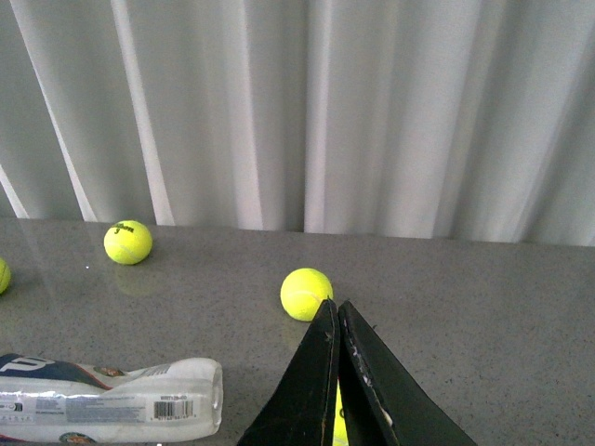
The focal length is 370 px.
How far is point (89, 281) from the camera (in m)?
0.56
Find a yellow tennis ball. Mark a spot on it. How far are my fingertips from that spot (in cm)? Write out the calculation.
Where the fingertips would meet: at (326, 310), depth ~ 10.0 cm
Yellow tennis ball: at (126, 241), depth ~ 56.0 cm
Forward = object depth - fingertip depth = 56.0 - 10.0 = 46.0 cm
Right of the fingertips ~ -26.7 cm
Down from the fingertips ~ -0.2 cm
Straight-line distance = sqrt(forward**2 + right**2 + down**2) = sqrt(46.0**2 + (-26.7)**2 + (-0.2)**2) = 53.2 cm
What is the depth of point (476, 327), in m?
0.48
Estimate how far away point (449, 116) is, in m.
0.55
